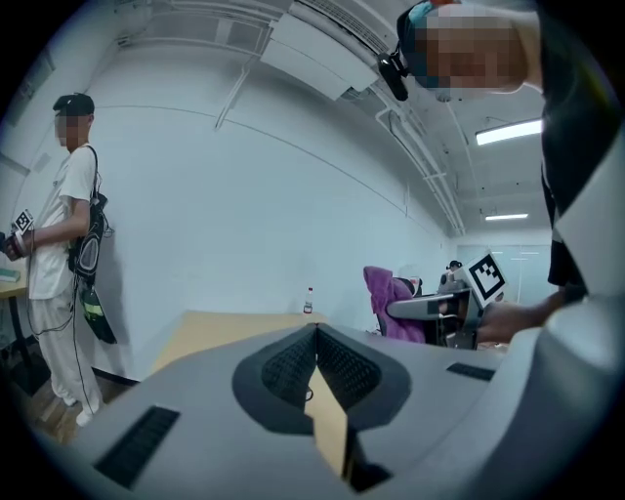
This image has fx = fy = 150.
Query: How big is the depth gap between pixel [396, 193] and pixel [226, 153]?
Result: ~1.0 m
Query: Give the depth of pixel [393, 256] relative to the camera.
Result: ~1.8 m
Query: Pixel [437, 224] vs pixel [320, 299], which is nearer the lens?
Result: Pixel [320, 299]
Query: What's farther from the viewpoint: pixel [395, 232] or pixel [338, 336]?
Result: Pixel [395, 232]
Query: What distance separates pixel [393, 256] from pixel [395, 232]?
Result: ~0.3 m
